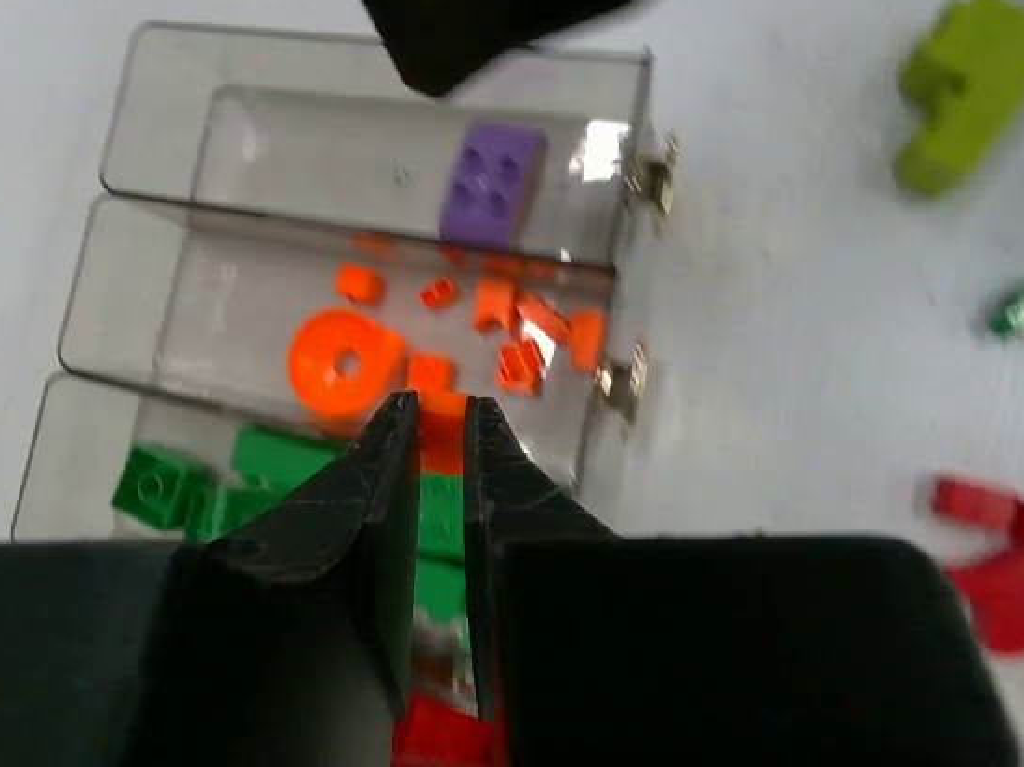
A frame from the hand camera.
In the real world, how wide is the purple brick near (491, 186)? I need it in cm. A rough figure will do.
3

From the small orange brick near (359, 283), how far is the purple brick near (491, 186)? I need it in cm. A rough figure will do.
7

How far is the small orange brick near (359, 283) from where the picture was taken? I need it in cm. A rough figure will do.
32

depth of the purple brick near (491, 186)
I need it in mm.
309

